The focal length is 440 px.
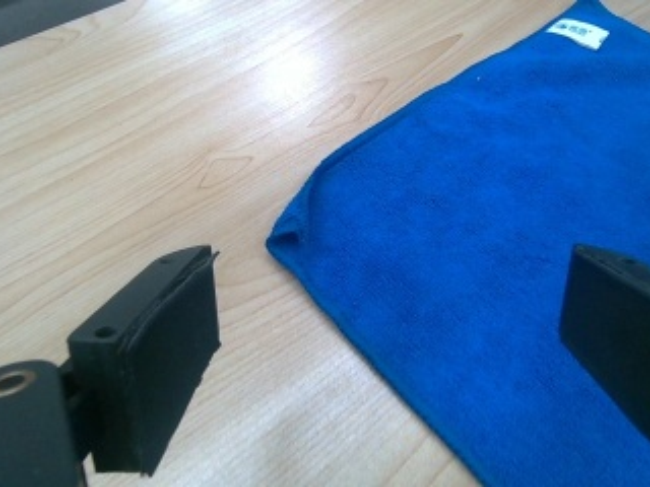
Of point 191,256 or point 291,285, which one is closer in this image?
point 191,256

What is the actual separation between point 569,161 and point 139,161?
8.74 inches

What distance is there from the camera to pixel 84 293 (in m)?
0.189

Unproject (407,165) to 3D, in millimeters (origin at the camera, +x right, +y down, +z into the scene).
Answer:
(42, -40, 223)

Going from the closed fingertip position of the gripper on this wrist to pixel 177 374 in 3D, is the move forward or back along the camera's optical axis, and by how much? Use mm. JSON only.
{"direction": "back", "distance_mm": 33}

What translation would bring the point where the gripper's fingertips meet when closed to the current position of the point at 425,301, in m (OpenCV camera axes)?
(0.028, 0.016, 0.068)

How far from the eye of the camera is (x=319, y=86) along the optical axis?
0.862 feet

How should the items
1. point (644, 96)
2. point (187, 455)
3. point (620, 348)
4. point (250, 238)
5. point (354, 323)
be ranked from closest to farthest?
point (620, 348)
point (187, 455)
point (354, 323)
point (250, 238)
point (644, 96)

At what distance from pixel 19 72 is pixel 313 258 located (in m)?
0.229

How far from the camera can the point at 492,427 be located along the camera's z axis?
154 millimetres

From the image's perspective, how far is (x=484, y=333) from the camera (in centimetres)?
17.3

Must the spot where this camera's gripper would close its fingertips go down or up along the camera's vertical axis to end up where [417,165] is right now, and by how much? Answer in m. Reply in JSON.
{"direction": "up", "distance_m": 0.047}

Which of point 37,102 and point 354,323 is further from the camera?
point 37,102

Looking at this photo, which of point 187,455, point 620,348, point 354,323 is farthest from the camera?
point 354,323

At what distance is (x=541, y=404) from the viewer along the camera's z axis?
0.157m

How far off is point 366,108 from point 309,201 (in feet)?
0.258

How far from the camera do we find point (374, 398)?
0.162m

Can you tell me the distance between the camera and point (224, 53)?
28.2 centimetres

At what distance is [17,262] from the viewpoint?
0.652 feet

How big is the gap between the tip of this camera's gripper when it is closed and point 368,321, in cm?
6.9

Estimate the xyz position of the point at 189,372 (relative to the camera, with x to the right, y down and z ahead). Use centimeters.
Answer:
(-2.6, 2.5, 8.5)

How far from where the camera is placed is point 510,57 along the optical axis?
27.2 centimetres

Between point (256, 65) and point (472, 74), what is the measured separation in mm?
132

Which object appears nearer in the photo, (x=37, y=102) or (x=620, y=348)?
(x=620, y=348)

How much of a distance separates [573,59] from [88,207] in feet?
0.953

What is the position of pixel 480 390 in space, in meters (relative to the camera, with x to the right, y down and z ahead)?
(0.058, 0.055, 0.161)

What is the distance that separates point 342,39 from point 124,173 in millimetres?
162
